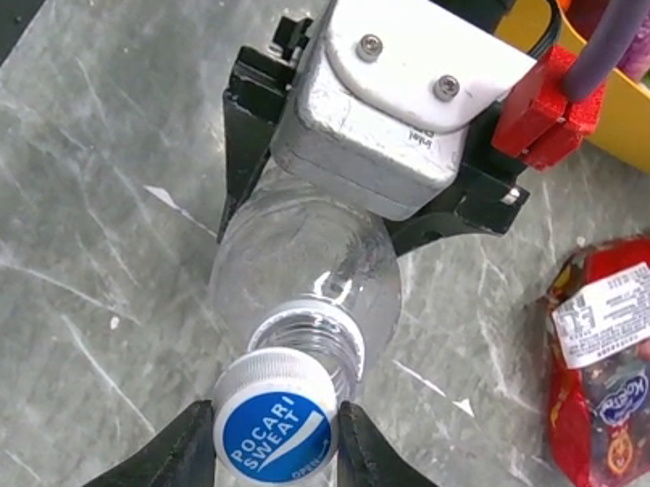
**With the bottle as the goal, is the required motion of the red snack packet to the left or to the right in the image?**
left

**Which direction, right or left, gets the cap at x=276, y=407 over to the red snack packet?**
right

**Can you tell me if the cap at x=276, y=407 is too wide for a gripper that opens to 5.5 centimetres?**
no

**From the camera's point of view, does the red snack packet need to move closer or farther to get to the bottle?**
closer

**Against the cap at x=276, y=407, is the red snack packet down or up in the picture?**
up

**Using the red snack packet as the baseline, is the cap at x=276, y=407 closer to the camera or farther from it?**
closer

